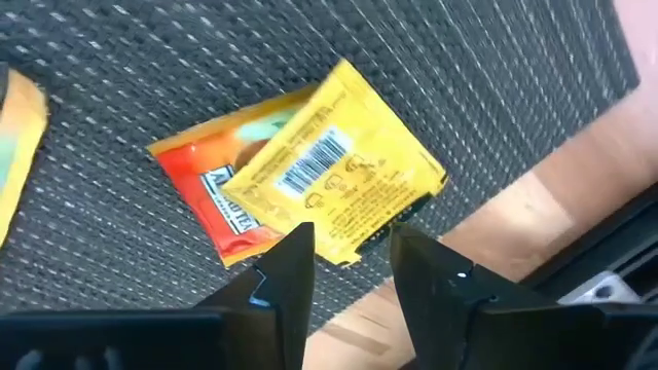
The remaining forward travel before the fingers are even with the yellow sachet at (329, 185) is 31 mm.
